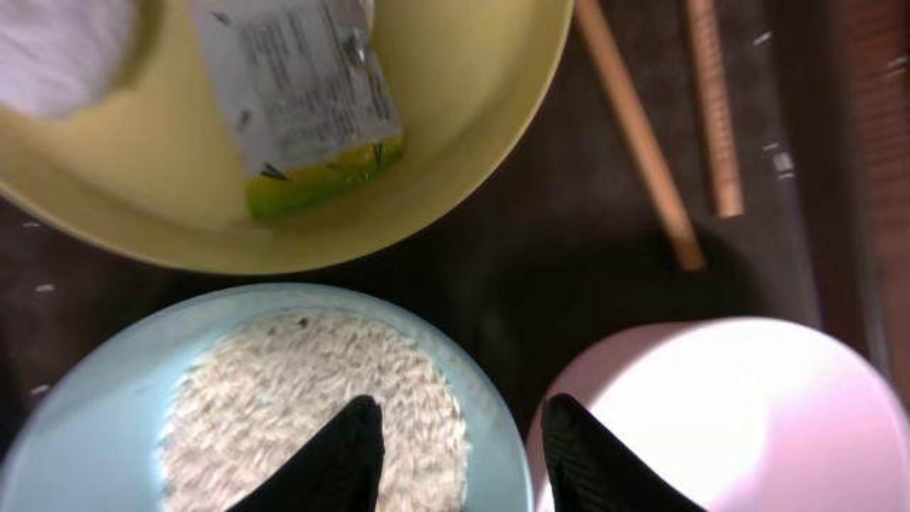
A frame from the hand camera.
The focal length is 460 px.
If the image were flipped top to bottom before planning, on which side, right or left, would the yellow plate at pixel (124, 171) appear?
left
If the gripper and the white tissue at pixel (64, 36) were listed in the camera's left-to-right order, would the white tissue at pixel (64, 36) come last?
no
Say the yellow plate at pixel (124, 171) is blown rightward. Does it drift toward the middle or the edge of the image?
the middle
